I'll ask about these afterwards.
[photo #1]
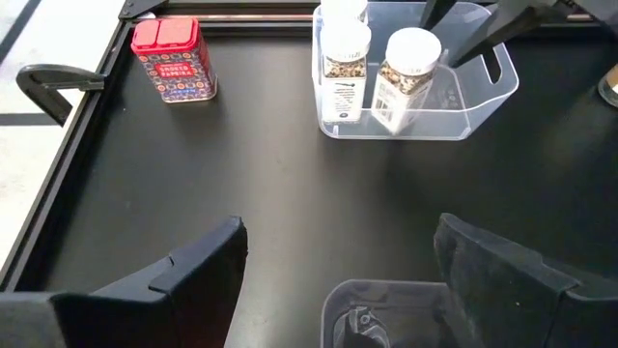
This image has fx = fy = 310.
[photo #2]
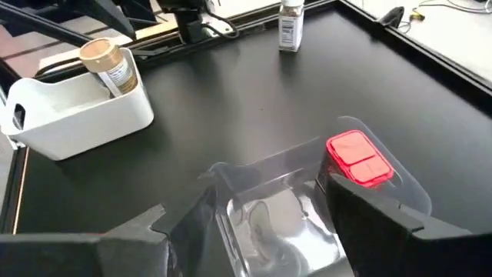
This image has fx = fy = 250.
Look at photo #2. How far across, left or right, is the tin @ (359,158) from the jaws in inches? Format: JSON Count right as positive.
{"right_in": 4}

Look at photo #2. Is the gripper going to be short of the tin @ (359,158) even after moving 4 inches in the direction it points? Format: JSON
{"answer": true}

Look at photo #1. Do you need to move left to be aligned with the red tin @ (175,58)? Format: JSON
{"answer": true}

